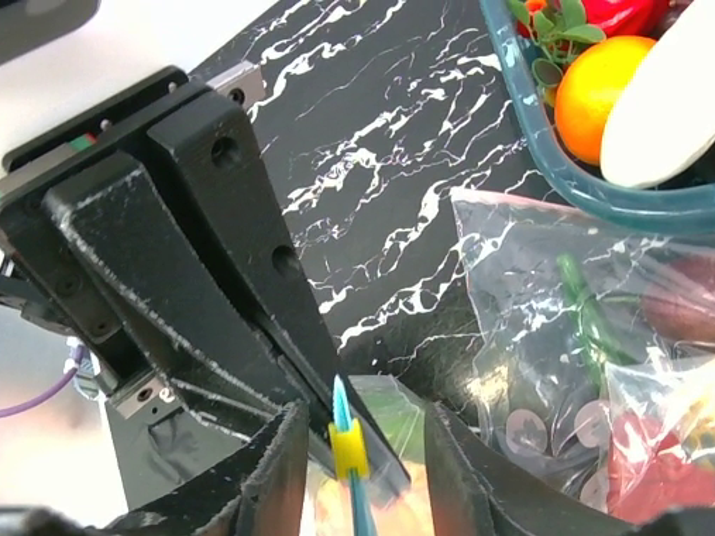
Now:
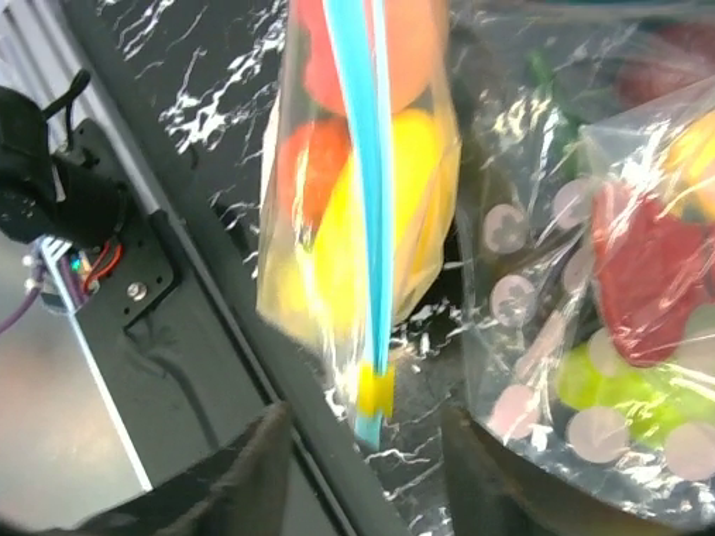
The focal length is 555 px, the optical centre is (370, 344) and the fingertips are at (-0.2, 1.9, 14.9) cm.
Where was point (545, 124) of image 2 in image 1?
[571, 335]
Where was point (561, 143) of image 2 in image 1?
[588, 355]
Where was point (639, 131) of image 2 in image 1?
[660, 379]
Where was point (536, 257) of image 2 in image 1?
[556, 468]
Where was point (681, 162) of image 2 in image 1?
[700, 411]
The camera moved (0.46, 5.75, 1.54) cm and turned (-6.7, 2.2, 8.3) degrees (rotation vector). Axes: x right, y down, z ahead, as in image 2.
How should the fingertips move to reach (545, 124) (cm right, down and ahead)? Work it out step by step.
Same point in image 1: (571, 335)
Lens distortion: small
With the camera's turn undone = (571, 335) rotated by (6.7, -2.2, -8.3) degrees = (541, 243)
Parallax in y = 243 - 124 = 119 px
Pixels from centre = 243 - 344 = -101 px
Depth = (focal length * move down - pixels from centre * move ahead) / parallax = (555 * 5.75 - (-101) * 1.54) / 119 = (3191.25 - (-155.54)) / 119 = 3346.79 / 119 = 28.1 cm
Right of the camera = (x - centre x) * depth / focal length = (545 - 370) * 28.1 / 555 = 8.9 cm
Down from the camera = (y - centre y) * depth / focal length = (124 - 344) * 28.1 / 555 = -11.1 cm
From the fingertips = (right, down, depth) - fingertips = (8.9, -11.1, 28.1) - (-0.2, 1.9, 14.9) = (9.1, -13.0, 13.2) cm
Between the fingers? no
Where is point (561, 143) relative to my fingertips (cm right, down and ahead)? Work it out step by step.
Same point in image 1: (588, 355)
Lens distortion: small
With the camera's turn undone = (588, 355) rotated by (6.7, -2.2, -8.3) degrees = (560, 261)
Parallax in y = 261 - 143 = 118 px
Pixels from centre = 261 - 344 = -83 px
Depth = (focal length * move down - pixels from centre * move ahead) / parallax = (555 * 5.75 - (-83) * 1.54) / 118 = (3191.25 - (-127.82)) / 118 = 3319.07 / 118 = 28.1 cm
Right of the camera: about 9.8 cm
Down from the camera: about -10.3 cm
From the fingertips = (right, down, depth) - fingertips = (9.8, -10.3, 28.1) - (-0.2, 1.9, 14.9) = (10.0, -12.2, 13.2) cm
Between the fingers? no
